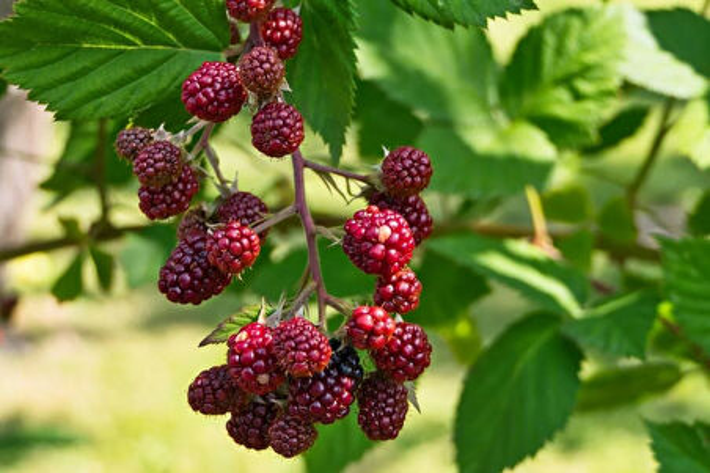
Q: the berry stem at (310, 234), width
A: 0.003 metres
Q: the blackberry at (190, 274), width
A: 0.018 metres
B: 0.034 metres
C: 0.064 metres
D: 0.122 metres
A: A
